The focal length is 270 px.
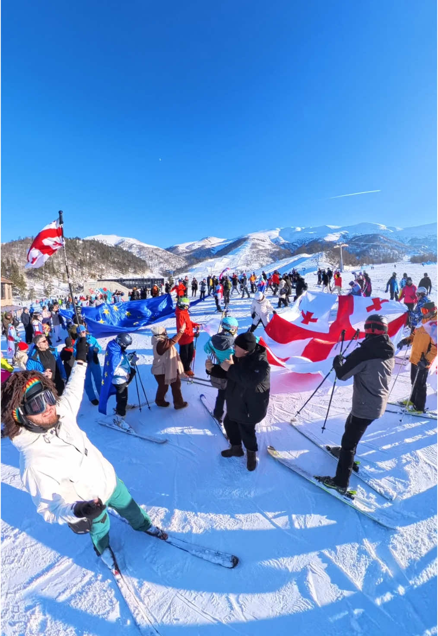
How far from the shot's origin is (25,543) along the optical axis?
267 cm

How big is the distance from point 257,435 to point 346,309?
4.48m

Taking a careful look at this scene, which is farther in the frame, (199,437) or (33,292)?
(33,292)

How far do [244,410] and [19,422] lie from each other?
6.87 feet

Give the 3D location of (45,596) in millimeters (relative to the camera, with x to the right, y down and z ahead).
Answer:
(-1427, 2283, 2223)

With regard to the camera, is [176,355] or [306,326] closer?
[176,355]

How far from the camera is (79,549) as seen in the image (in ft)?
8.38

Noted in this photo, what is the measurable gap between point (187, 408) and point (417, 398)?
3.83 meters

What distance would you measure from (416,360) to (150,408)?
4550 mm

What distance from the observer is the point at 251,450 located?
3273 millimetres

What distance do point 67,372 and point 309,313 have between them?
624 centimetres

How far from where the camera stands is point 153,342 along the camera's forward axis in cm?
446

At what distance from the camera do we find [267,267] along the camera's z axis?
172ft

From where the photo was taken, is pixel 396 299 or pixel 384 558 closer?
pixel 384 558

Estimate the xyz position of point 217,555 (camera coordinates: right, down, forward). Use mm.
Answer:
(-13, 2115, 2406)

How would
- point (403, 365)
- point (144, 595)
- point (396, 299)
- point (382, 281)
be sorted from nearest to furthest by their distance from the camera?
point (144, 595)
point (403, 365)
point (396, 299)
point (382, 281)

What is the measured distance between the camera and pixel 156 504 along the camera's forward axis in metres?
2.99

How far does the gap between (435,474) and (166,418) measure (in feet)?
12.2

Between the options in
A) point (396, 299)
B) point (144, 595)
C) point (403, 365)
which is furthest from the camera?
point (396, 299)

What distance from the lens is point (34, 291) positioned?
175ft

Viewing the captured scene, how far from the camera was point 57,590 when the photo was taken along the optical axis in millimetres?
2254

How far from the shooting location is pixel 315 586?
7.18 ft

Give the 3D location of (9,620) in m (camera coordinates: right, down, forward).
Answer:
(-1.63, 2.34, 2.10)
